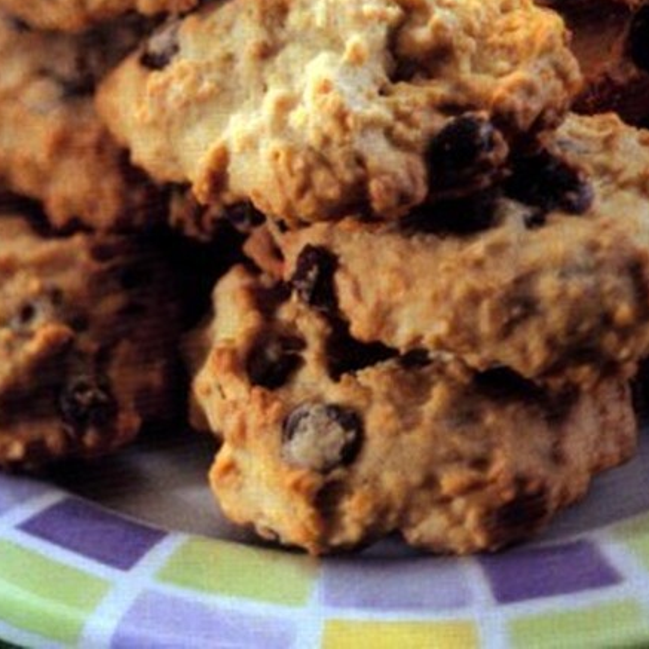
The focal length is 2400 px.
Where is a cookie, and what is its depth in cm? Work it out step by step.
Position in the image: (342, 88)
Opposite edges: (106, 119), (569, 57)
Span in pixels = √((569 − 106)² + (119 − 57)²) = 467 px
Real span ≈ 6.1 cm
Depth = focal length × real span ÷ span in pixels = 2400 × 6.1 ÷ 467 = 31.3 cm
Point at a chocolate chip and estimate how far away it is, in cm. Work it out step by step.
Position in the image: (548, 187)
Opposite edges: (507, 178), (591, 198)
Span in pixels = √((591 − 507)² + (198 − 178)²) = 86 px
Real span ≈ 1.1 cm
Depth = focal length × real span ÷ span in pixels = 2400 × 1.1 ÷ 86 = 30.7 cm
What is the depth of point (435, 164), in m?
0.303
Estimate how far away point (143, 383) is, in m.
0.354
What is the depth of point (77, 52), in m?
0.364
